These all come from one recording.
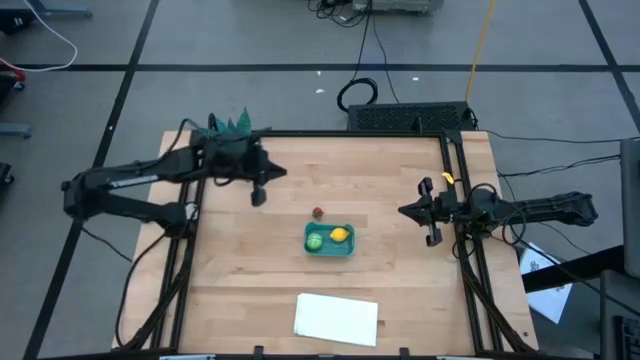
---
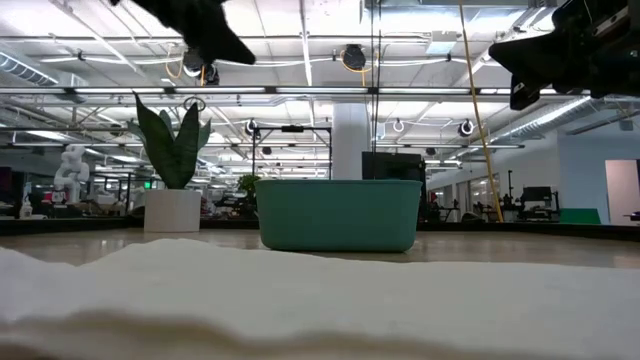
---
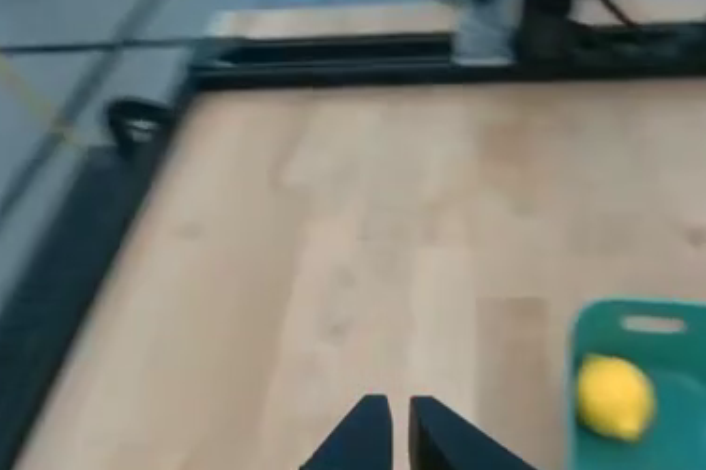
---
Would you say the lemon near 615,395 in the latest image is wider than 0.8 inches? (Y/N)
Y
